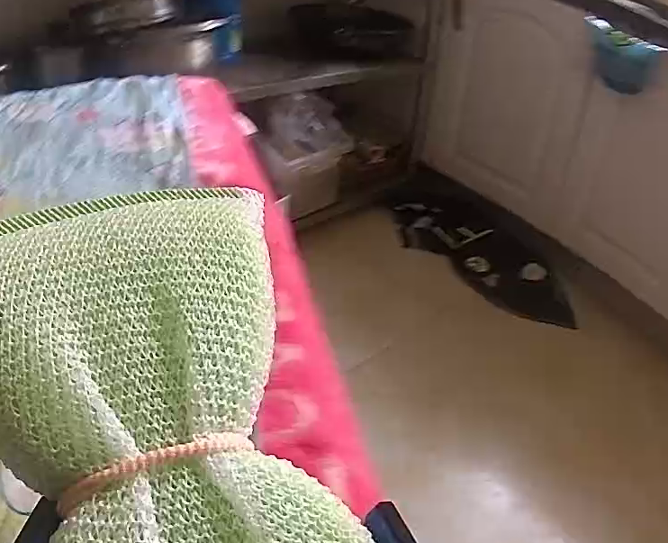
**Question:** The dark mat at (x=483, y=258) is how far from the camera in m? Return JSON.
**Answer:** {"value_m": 1.39}

**Question:** Which lies at the greater depth: pixel (x=422, y=184) or pixel (x=302, y=190)? Return JSON.
**Answer:** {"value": "pixel (x=422, y=184)"}

**Question:** For the log: distance between pixel (x=122, y=18) and the dark mat at (x=483, y=258) in m? Return JSON.
**Answer:** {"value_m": 1.00}

**Question:** does pixel (x=411, y=287) sit closer to the lens than pixel (x=408, y=115) does
Return JSON.
**Answer:** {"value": true}

**Question:** How far does the camera sit from pixel (x=122, y=18) in m? Return JSON.
**Answer:** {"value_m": 0.93}

**Question:** Camera-to-pixel (x=356, y=248) range in m? Return JSON.
**Answer:** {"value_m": 1.37}

**Question:** Work out how far pixel (x=408, y=115) is from pixel (x=462, y=128). Answer in m. Return JSON.
**Answer:** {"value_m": 0.16}

